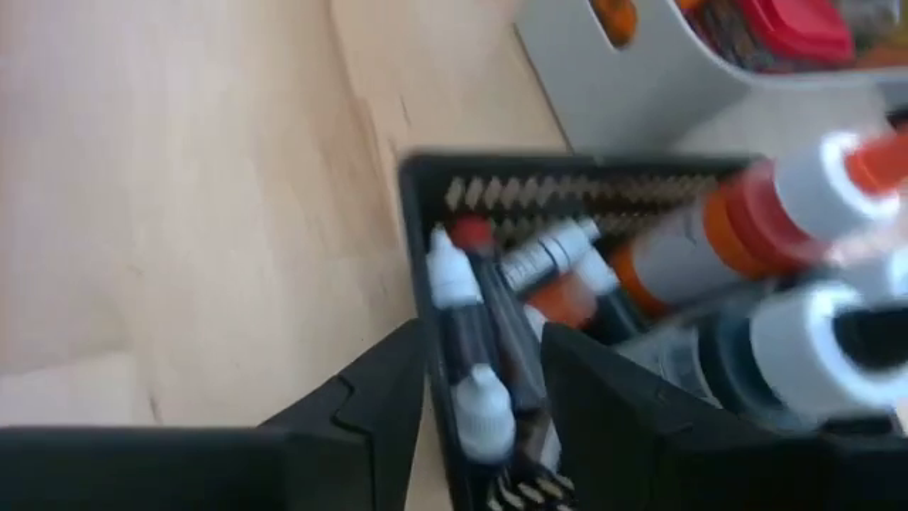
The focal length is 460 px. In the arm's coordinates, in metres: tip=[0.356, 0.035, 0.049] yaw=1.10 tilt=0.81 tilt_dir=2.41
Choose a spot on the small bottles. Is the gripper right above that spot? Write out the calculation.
Small bottles: at (468, 341)
Spot straight below the gripper: (462, 358)
Offset right in the image ≈ 0.003 m
Offset up in the image ≈ 0.006 m
Image right, in the arm's axes = (cos(yaw), sin(yaw)) = (cos(1.10), sin(1.10)) = (0.454, 0.891)
Image up, in the arm's axes = (-sin(yaw), cos(yaw)) = (-0.891, 0.454)
Move = offset right · image right + offset up · image up = 0.003 · (0.454, 0.891) + 0.006 · (-0.891, 0.454) = (-0.004, 0.005) m
Goal = tip + move = (0.356, 0.035) + (-0.004, 0.005) = (0.352, 0.040) m
Distance to move = √((-0.004)² + 0.005²) = 0.006 m
Lined up (within 0.02 m)? 0.006 < 0.02, so yes
